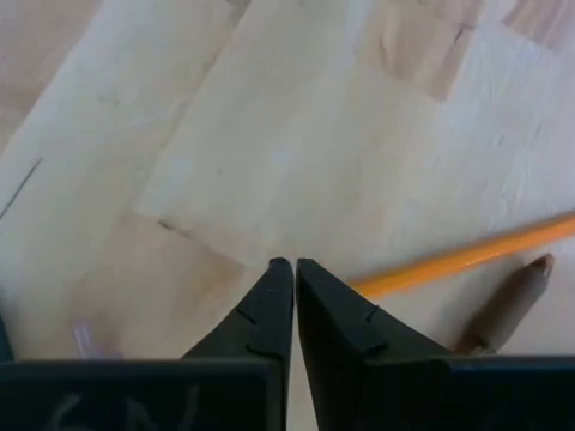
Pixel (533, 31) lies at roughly 166 millimetres from the camera.
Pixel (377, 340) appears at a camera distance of 65 millimetres.
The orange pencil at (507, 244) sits 145 millimetres from the camera.
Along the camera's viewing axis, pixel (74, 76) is 127 millimetres out.
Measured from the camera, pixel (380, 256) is 137 millimetres away.
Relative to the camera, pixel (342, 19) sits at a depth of 150 millimetres.
